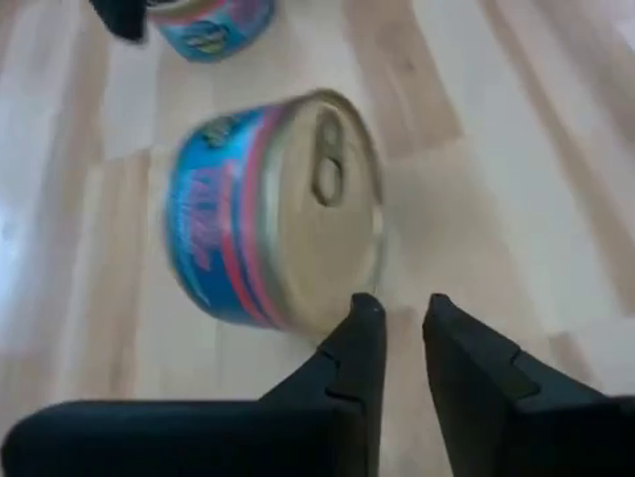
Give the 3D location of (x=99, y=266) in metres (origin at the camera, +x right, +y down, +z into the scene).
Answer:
(-0.118, 0.016, 0.247)

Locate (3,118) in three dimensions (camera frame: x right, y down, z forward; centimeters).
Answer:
(-24.1, -9.3, 35.7)

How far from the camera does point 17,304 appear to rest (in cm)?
25.6

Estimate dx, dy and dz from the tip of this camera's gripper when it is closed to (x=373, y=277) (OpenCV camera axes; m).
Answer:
(0.002, -0.004, 0.069)

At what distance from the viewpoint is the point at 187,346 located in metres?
0.203

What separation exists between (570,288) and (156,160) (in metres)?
0.235

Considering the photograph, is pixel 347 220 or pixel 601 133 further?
pixel 601 133

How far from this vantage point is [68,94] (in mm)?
341

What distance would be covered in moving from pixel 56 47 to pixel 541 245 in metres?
0.412

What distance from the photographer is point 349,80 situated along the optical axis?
0.800 ft

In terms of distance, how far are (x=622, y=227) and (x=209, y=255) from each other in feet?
0.501

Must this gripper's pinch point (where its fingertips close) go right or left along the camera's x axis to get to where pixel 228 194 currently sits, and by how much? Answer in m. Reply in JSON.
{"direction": "left", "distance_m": 0.047}

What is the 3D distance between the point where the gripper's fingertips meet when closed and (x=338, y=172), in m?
0.061

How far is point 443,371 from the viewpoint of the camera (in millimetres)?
84

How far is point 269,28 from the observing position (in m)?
0.293

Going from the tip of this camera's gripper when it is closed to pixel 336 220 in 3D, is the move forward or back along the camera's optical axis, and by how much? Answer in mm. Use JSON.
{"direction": "forward", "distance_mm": 40}

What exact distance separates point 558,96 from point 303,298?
0.515 ft

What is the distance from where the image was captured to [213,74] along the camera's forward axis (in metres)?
0.290

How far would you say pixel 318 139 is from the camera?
0.454 ft

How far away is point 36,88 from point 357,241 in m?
0.333

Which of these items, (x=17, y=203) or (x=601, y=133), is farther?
(x=17, y=203)

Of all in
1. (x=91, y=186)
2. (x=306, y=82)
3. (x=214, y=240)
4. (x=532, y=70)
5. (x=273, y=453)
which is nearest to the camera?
(x=273, y=453)

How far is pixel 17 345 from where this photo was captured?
0.791 ft

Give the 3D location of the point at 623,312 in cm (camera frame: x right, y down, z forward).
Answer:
(11.0, 2.6, 14.2)

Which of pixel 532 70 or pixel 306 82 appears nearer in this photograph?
pixel 532 70

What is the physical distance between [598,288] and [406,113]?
0.123m

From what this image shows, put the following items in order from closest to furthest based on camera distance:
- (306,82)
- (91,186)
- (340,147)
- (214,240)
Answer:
(214,240)
(340,147)
(306,82)
(91,186)
